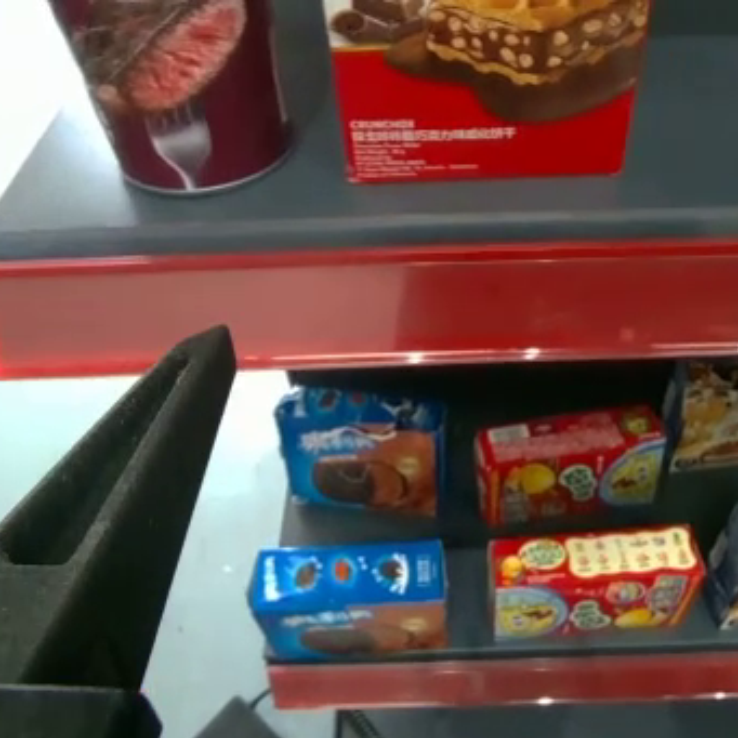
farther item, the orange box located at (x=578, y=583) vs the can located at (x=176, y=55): orange box
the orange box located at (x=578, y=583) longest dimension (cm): 14.9
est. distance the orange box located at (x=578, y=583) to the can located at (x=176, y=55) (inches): 15.9
